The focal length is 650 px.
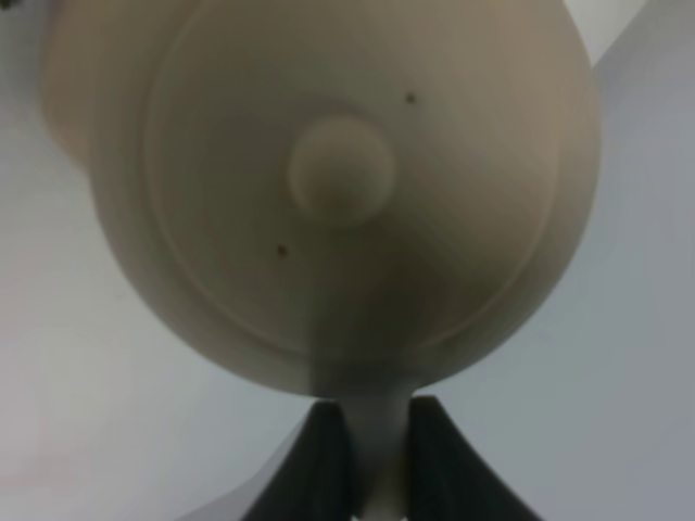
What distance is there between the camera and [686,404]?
46.7 centimetres

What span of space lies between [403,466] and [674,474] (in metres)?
0.47

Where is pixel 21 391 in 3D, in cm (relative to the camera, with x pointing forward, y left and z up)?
(29.1, 14.3, -5.6)

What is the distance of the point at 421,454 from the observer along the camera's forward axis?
0.10m

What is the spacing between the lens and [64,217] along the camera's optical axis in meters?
0.23

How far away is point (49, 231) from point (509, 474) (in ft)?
1.24

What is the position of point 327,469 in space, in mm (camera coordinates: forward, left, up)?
(91, 2, -28)

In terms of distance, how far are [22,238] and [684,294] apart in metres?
0.39

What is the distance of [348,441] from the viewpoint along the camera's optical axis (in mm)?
106

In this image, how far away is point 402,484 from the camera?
0.11 meters

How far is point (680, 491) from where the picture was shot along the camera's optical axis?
0.50 metres

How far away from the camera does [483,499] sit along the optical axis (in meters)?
0.08

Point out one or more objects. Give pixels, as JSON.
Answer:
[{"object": "brown teapot", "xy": [340, 179]}]

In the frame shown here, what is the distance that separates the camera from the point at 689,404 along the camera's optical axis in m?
0.47

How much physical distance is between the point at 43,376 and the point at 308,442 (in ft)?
0.76
